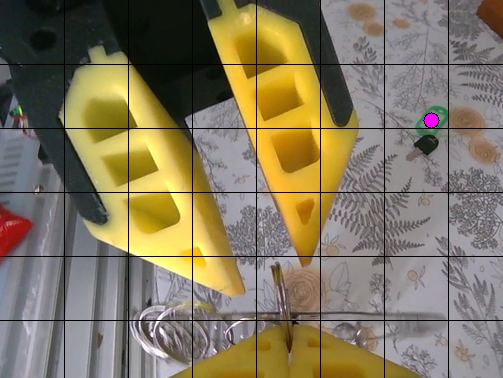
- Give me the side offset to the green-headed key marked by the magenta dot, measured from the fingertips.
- right by 15.4 cm
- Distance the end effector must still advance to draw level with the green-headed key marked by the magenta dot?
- around 29.4 cm
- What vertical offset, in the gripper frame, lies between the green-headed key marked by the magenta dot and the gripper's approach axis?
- up by 0.7 cm
